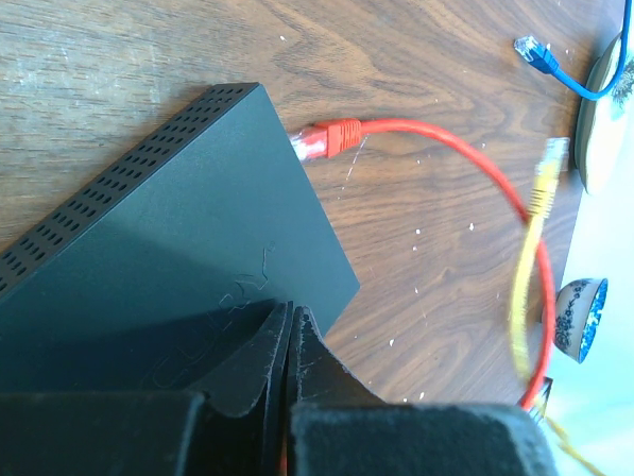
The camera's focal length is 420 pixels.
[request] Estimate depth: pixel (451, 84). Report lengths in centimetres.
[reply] About 25.3cm.
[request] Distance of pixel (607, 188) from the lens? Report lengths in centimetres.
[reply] Looks like 59.8cm.
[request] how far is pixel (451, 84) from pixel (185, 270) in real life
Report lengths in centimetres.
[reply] Around 20.7cm.
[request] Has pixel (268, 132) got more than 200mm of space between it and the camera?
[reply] nope
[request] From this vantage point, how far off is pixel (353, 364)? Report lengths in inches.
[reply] Roughly 9.5in from the viewpoint.
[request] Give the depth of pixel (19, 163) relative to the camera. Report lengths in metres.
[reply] 0.105m.
